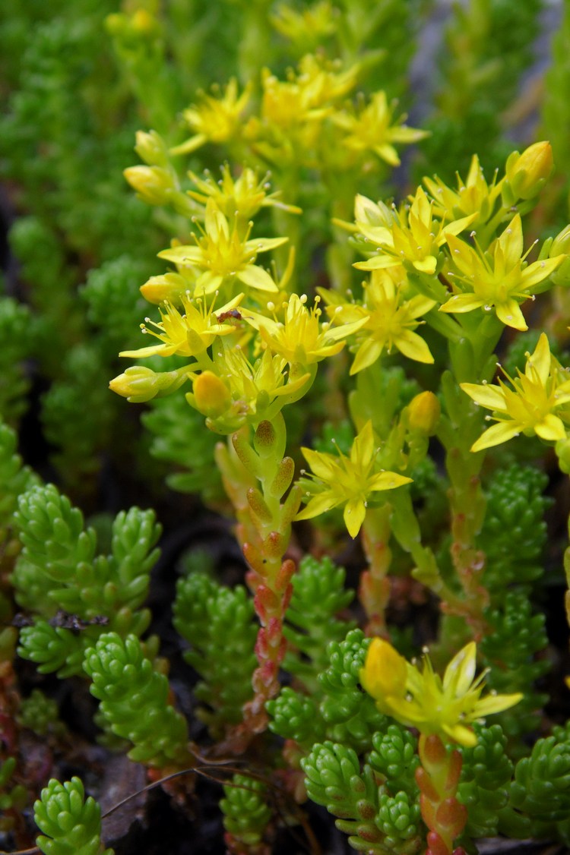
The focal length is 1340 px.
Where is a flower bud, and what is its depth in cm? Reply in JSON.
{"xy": [147, 383], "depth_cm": 16.1}
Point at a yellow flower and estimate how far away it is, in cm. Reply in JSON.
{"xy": [431, 692], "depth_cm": 15.0}
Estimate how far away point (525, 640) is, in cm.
17.8
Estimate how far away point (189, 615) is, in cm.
18.4
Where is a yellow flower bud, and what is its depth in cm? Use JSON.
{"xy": [529, 169], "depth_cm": 16.9}
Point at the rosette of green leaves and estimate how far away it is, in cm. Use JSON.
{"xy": [78, 578], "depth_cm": 17.6}
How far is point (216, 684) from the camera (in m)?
0.184
